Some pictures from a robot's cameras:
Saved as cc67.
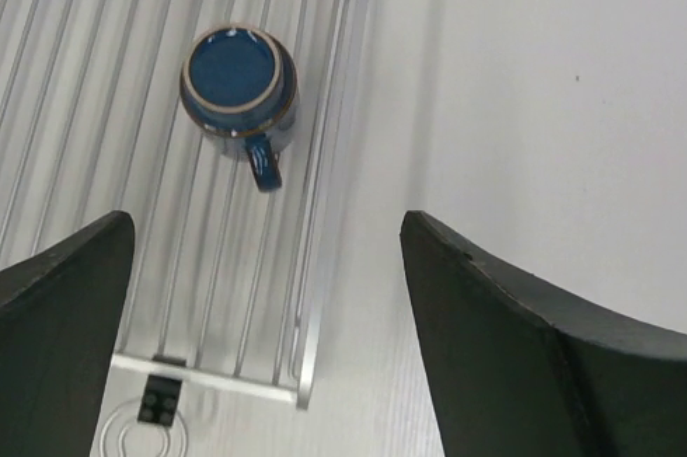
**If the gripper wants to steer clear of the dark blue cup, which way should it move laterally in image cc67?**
right

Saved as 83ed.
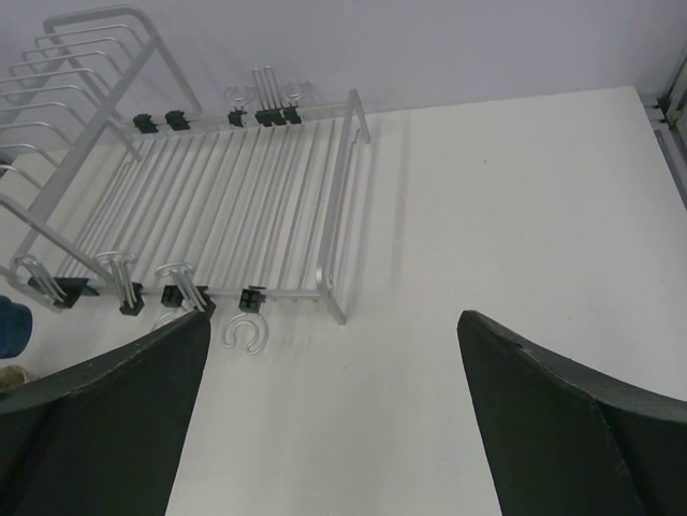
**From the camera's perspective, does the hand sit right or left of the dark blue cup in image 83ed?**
right

